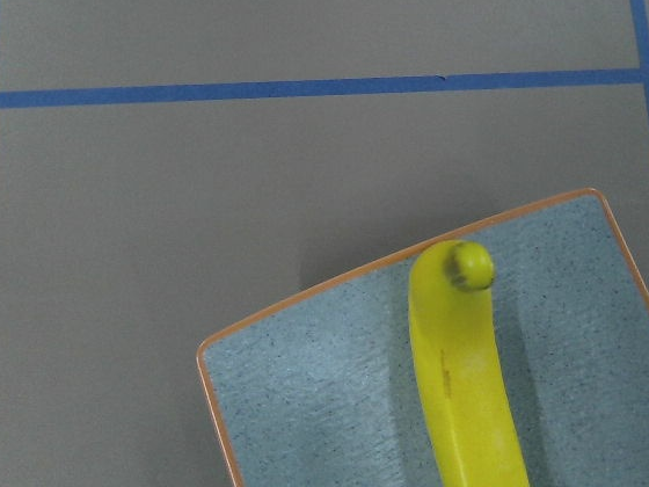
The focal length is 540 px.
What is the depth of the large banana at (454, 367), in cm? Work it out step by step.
True size ≈ 3.6 cm
Edges: (417, 374), (498, 361)
Size in the image = √((498 - 417)² + (374 - 361)²) = 82 px
Distance from the camera = focal length × true size / size in the image = 540 × 3.6 / 82 = 23.7 cm
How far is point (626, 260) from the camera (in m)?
0.26
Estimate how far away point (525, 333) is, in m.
0.27
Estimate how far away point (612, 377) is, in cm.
26.3
